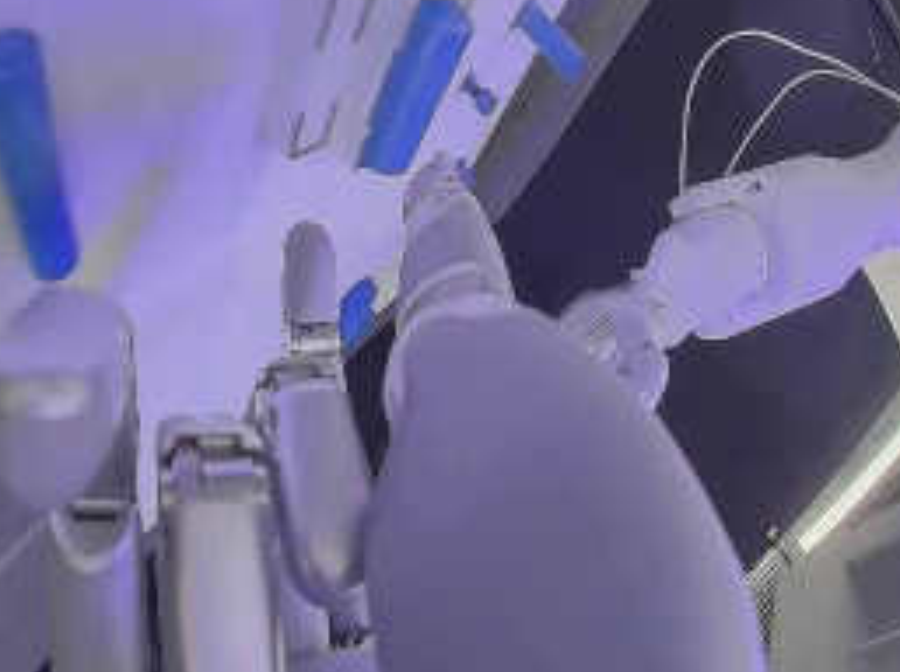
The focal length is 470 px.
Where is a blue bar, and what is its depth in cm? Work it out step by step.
Position in the image: (411, 92)
Edges: (375, 168), (454, 0)
Apparent size = sqrt((454 - 375)**2 + (168 - 0)**2) = 186 px
Actual size ~ 6.4 cm
Depth = focal length * actual size / apparent size = 470 * 6.4 / 186 = 16.2 cm
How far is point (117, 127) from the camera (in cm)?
10.2
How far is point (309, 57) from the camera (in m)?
0.143
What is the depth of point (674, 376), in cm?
100.3
